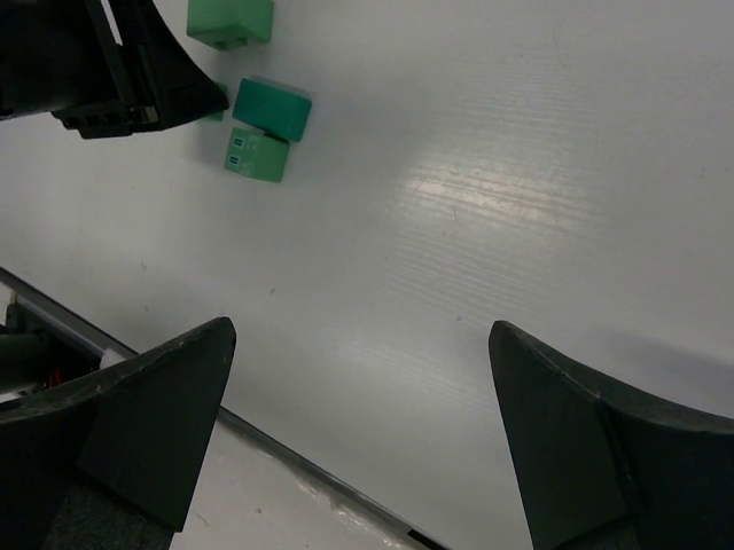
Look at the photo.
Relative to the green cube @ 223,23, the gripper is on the right.
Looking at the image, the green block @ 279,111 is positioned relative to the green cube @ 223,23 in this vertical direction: down.
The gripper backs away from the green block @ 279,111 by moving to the right.
